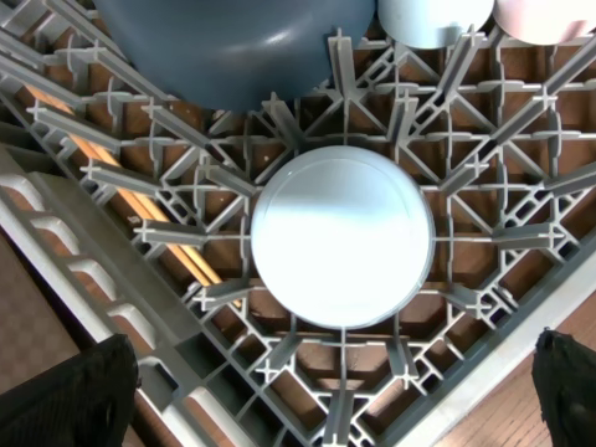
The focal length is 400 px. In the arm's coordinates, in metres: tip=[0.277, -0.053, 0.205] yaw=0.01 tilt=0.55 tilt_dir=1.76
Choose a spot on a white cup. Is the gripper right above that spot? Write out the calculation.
White cup: at (425, 24)
Going straight down, the gripper lands at: (352, 311)
Offset right in the picture ≈ 0.045 m
Offset up in the picture ≈ 0.174 m
Picture right, in the arm's axes = (cos(yaw), sin(yaw)) = (cos(0.01), sin(0.01)) = (1.000, 0.010)
Picture up, in the arm's axes = (-sin(yaw), cos(yaw)) = (-0.010, 1.000)
Move = offset right × picture right + offset up × picture up = 0.045 × (1.000, 0.010) + 0.174 × (-0.010, 1.000) = (0.043, 0.174) m
New position = tip + move = (0.277, -0.053) + (0.043, 0.174) = (0.320, 0.121) m
Length of the move = √(0.043² + 0.174²) = 0.179 m
Lined up (within 0.02 m)? 0.179 ≥ 0.02, so no
